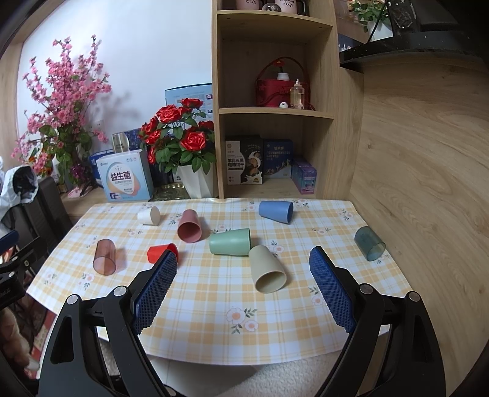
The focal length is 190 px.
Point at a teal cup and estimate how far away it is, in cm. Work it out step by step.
Location: (235, 243)
Edges: (209, 243), (250, 242)
Size in pixels = √((250 − 209)² + (243 − 242)²) = 41 px
Real size ≈ 10.5 cm
Distance = focal length × real size / size in pixels = 190 × 10.5 / 41 = 48.7 cm
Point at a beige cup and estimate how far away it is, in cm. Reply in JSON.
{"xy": [265, 273], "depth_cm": 36.0}
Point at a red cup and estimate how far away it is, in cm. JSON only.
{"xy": [189, 231], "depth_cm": 56.4}
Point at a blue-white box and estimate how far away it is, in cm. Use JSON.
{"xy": [124, 173], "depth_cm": 75.4}
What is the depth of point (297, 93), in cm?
61.3
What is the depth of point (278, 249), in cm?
50.9
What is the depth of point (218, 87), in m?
0.534
